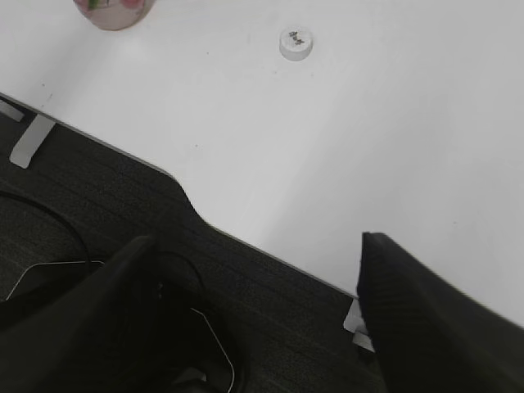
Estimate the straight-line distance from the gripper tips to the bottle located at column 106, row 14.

32.3 centimeters.

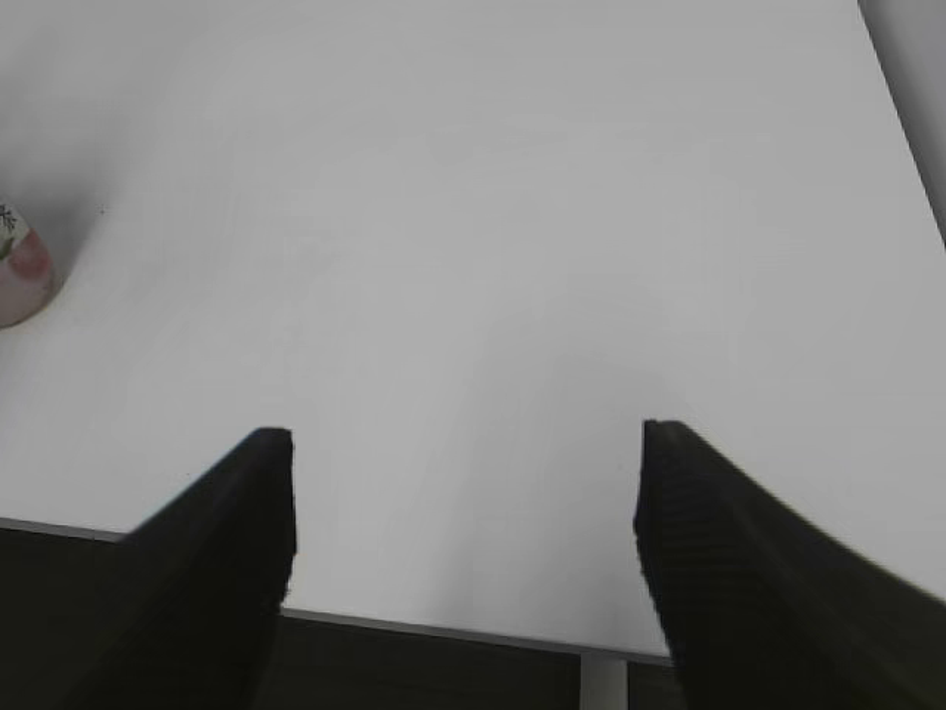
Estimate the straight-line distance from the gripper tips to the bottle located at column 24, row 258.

36.1 centimeters.

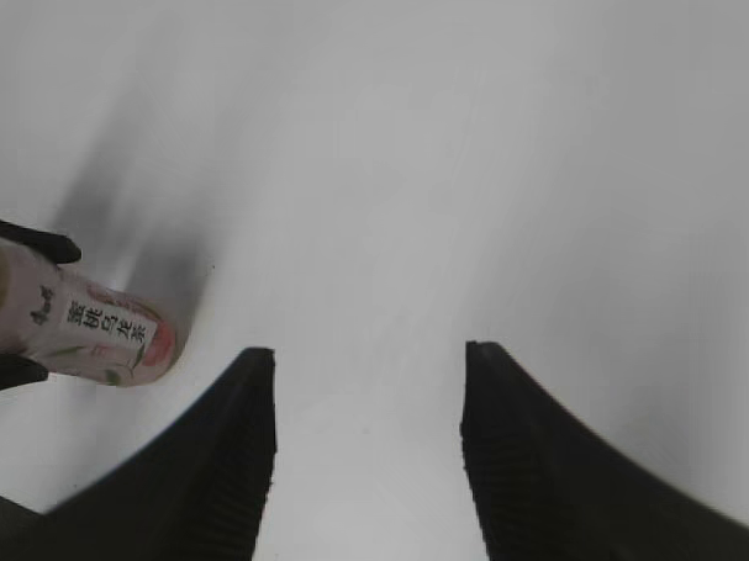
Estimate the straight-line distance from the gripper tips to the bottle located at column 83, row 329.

27.5 centimeters.

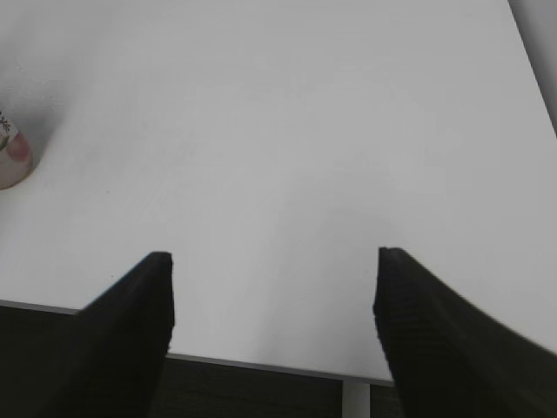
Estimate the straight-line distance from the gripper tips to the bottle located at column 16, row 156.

36.3 centimeters.

